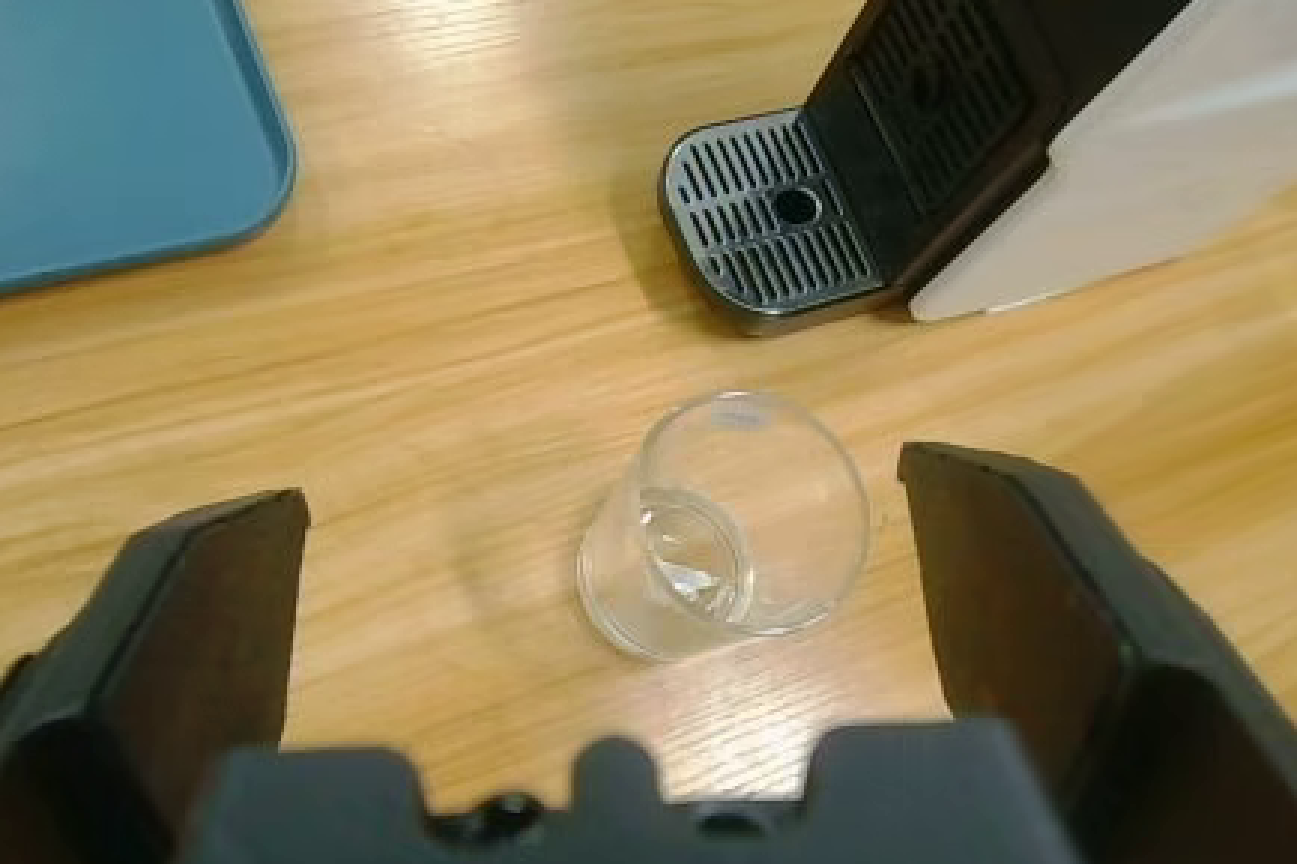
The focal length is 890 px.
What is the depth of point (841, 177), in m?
0.35
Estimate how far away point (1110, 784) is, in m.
0.08
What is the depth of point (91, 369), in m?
0.29
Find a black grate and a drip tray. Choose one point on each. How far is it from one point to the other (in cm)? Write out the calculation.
Black grate: at (936, 76), depth ≈ 29.2 cm
Drip tray: at (751, 189), depth ≈ 34.3 cm
Offset in the image plane ≈ 5.4 cm
Depth offset = 34.3 − 29.2 = 5.1 cm
Straight-line distance = √(offset in the image plane² + depth offset²) = √(5.4² + 5.1²) = 7.4 cm
